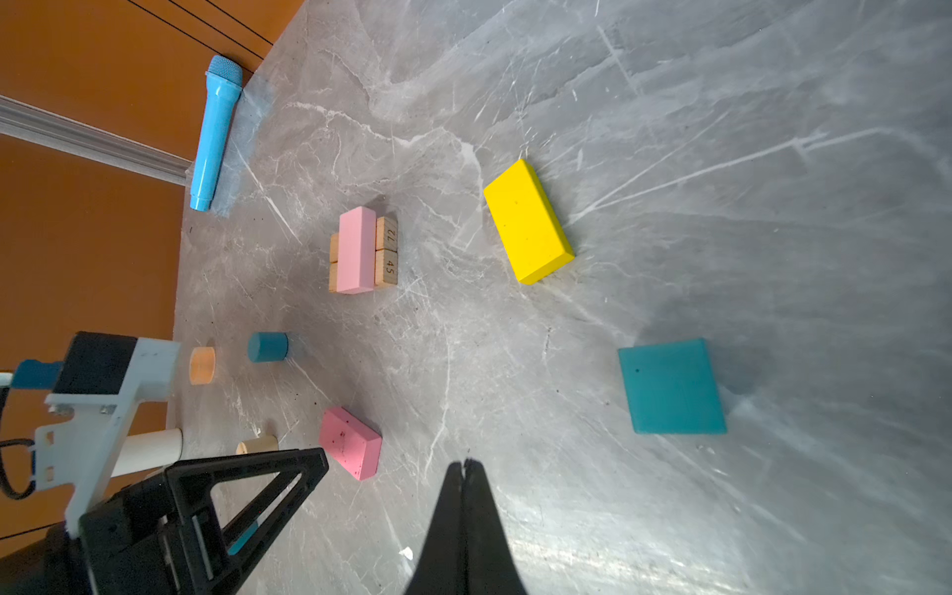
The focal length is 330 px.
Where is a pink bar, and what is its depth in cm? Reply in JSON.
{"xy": [358, 221], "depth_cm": 25.4}
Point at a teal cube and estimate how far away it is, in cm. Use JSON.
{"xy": [666, 373], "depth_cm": 12.3}
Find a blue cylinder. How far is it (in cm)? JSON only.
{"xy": [266, 343], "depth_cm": 34.3}
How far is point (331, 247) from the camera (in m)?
0.303
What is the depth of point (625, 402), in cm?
15.7
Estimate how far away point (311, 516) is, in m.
0.301
